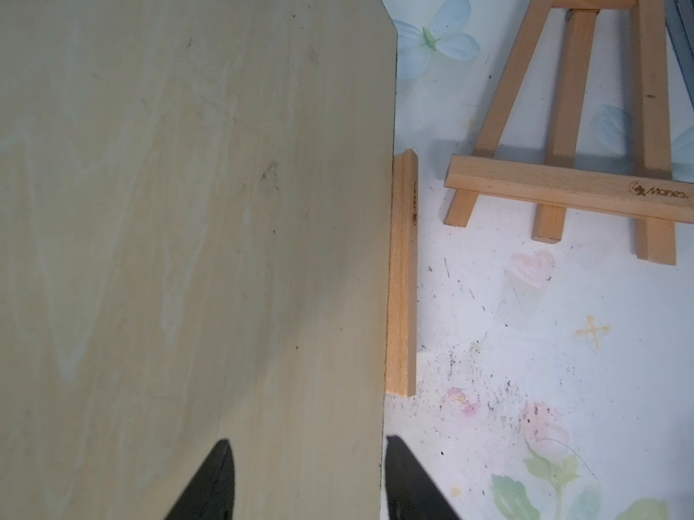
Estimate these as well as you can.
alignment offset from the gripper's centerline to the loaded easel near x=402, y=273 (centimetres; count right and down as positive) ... [8.3, 4.5]
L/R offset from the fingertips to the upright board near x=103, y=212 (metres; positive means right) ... -0.067
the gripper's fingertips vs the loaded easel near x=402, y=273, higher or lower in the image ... lower
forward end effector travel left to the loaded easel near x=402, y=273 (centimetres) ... 18.4
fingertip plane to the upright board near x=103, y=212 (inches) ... 1.7
